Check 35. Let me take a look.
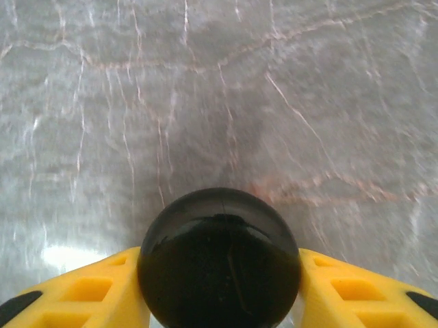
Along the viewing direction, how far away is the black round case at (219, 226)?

The distance between the lens and the black round case at (219, 226) is 7.2 cm.

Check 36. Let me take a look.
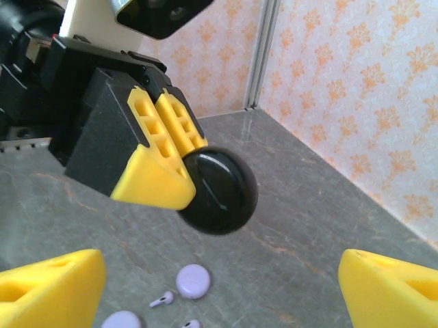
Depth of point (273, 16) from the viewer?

The camera sees point (273, 16) at a depth of 76.5 cm.

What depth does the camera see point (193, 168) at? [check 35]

The distance between the lens and point (193, 168) is 9.5 cm.

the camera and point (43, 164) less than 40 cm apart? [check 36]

No

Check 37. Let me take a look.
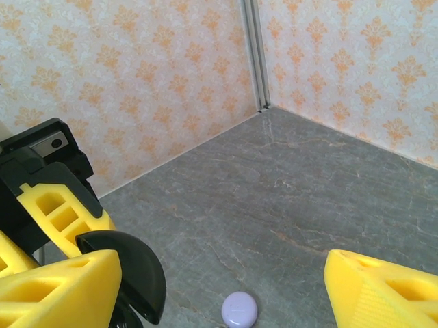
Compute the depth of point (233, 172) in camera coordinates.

From where the picture was taken, point (233, 172) is about 62.6 cm away.

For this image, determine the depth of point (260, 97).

Point (260, 97) appears at a camera distance of 89.0 cm.

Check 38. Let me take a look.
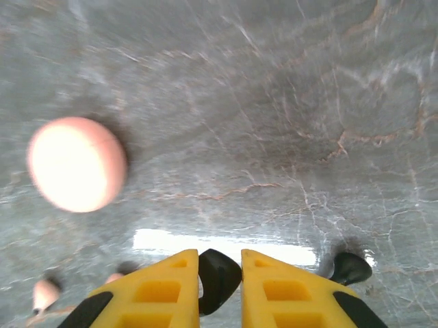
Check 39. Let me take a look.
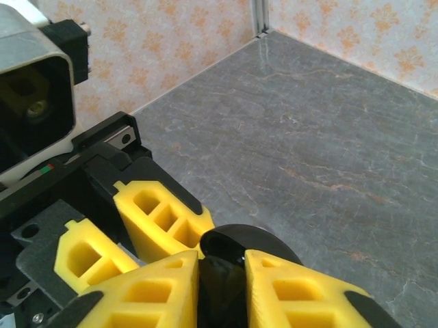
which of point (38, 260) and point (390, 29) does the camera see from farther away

When point (38, 260) and point (390, 29) are compared by camera distance, the farther is point (390, 29).

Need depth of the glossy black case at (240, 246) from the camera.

The distance from the camera to the glossy black case at (240, 246) is 9.0 cm.

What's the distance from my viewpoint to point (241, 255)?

Seen from the camera, point (241, 255) lies at a depth of 9.0 cm.

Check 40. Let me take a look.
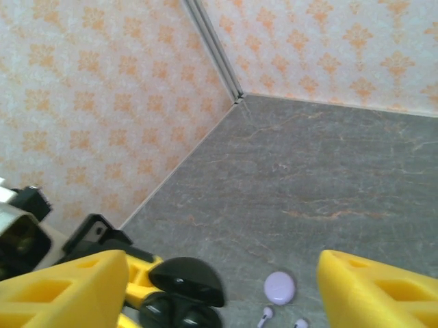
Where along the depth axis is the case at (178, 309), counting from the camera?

The case at (178, 309) lies at roughly 14.0 cm from the camera.

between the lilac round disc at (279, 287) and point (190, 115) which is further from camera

For the lilac round disc at (279, 287) versus point (190, 115), the deeper object is point (190, 115).

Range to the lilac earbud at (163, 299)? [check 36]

The range from the camera to the lilac earbud at (163, 299) is 37.1 cm.

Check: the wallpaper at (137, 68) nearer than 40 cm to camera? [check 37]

No

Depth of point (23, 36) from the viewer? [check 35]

Point (23, 36) has a depth from the camera of 8.9 cm.

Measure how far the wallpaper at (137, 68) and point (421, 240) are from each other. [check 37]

The direct distance between the wallpaper at (137, 68) and point (421, 240) works out to 67.8 cm.

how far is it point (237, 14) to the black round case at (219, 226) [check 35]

A string stretched from point (237, 14) to the black round case at (219, 226) would measure 6.9 cm.

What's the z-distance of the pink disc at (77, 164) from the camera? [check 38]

From where the picture was taken, the pink disc at (77, 164) is about 12.6 cm away.

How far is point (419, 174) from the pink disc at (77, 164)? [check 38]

The actual distance between point (419, 174) and the pink disc at (77, 164) is close to 15.3 cm.

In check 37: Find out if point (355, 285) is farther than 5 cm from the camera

Yes

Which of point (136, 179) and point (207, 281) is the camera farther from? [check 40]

Of point (136, 179) and point (207, 281), the more distant from the viewpoint is point (136, 179).

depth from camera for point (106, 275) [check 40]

Relative to the camera, point (106, 275) sits at a depth of 7.8 cm.

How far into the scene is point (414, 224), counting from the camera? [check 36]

The z-distance from the camera to point (414, 224) is 54.9 cm.

